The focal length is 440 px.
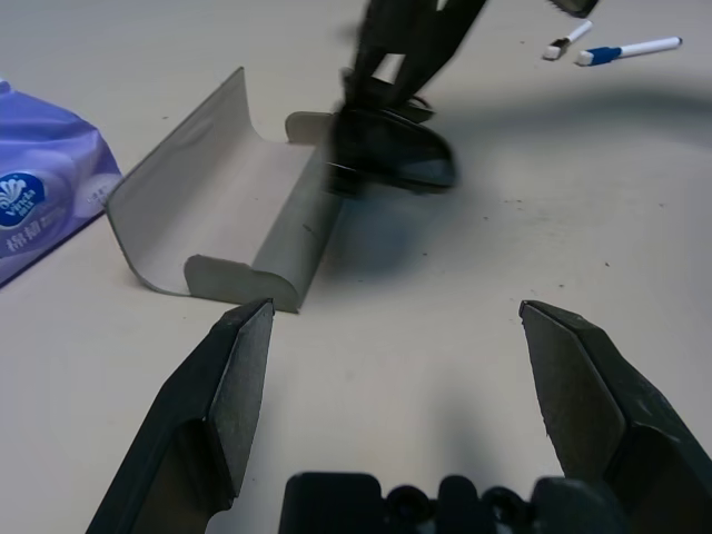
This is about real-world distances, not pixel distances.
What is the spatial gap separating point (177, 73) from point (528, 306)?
415mm

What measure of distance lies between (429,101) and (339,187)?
0.200 meters

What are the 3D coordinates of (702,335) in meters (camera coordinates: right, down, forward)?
(0.144, 0.028, 0.178)

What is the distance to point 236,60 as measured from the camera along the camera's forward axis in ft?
1.412

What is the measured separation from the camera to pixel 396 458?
150 millimetres

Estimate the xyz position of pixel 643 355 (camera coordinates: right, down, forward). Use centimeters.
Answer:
(11.6, 3.5, 17.3)

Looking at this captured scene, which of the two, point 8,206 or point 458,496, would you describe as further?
point 8,206

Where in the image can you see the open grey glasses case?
(239, 200)

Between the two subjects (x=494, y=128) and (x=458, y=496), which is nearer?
(x=458, y=496)

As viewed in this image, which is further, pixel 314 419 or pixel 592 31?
pixel 592 31

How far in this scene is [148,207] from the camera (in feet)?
0.674

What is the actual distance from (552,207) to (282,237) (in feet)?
0.497

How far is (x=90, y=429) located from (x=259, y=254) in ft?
0.307

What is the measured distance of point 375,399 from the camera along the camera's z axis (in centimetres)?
16.6

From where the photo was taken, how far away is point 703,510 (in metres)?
0.062

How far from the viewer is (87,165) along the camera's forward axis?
9.36 inches

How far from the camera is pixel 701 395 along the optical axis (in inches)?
6.29

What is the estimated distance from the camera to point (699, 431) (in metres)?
0.150
